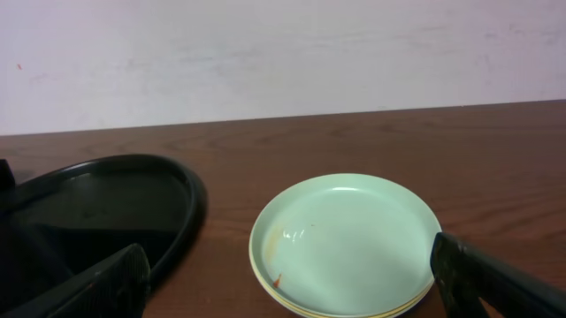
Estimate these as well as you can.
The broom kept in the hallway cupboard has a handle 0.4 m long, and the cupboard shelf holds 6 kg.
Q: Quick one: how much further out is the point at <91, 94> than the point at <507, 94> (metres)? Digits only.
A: 0.103
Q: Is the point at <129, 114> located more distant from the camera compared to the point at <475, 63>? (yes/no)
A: yes
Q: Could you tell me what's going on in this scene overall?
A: A brown surface with a wood-like look stretches back to a plain, light-coloured wall. A pale dish with a couple of small orange marks sits near the middle, and a round black object with a raised rim is to its left. Dark gripper parts poke in from the lower corners, and nothing appears to be held.
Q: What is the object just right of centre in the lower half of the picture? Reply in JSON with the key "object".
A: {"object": "plate"}
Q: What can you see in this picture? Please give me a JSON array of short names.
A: ["plate", "round black pan-like object", "brown wooden surface", "pale wall", "dark gripper fingers"]
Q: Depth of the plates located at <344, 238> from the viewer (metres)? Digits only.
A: 0.305
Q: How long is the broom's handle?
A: 0.4 m
